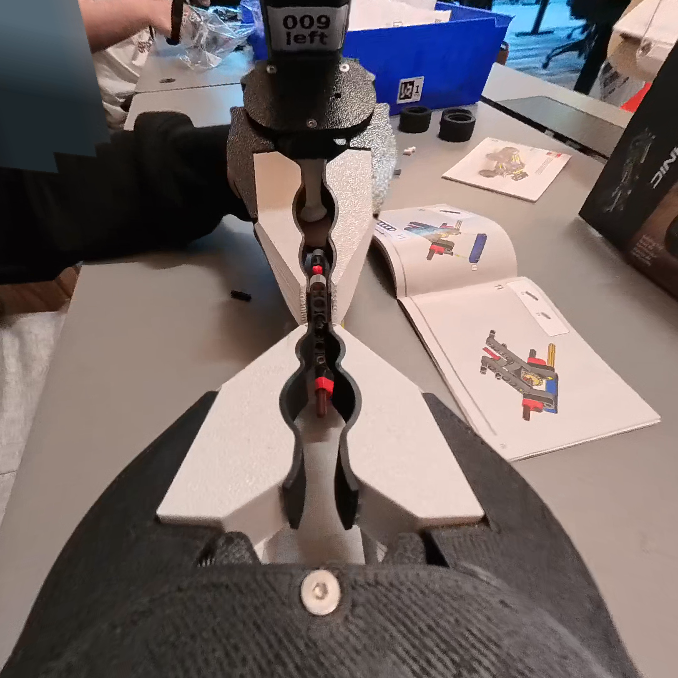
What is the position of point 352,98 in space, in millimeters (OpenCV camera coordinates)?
(7, -131, 193)

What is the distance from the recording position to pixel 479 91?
582mm

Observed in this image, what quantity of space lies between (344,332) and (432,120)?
21.67 inches

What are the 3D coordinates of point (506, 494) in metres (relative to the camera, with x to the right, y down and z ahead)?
(0.034, 0.032, 0.068)

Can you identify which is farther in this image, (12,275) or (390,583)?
(12,275)

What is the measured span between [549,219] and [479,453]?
35.1 cm

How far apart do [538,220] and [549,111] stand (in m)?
0.348

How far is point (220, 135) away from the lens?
255 mm

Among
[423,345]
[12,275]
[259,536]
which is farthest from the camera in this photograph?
[12,275]

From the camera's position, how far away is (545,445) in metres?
0.185

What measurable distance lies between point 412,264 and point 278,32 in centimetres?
15.8

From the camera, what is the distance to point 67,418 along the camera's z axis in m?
0.190

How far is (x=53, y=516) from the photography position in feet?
0.503

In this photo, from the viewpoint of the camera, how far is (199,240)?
0.318 metres

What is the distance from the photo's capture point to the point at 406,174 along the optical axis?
416 mm

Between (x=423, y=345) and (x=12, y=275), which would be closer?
(x=423, y=345)

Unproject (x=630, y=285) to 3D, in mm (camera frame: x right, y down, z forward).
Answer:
(227, -40, 279)

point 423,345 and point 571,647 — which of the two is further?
point 423,345

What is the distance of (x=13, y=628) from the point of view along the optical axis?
0.407 feet

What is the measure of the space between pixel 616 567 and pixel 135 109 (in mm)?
815

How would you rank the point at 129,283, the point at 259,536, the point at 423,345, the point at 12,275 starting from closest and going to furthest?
the point at 259,536, the point at 423,345, the point at 129,283, the point at 12,275

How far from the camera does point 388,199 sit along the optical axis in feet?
1.234

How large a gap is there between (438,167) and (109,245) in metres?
0.372
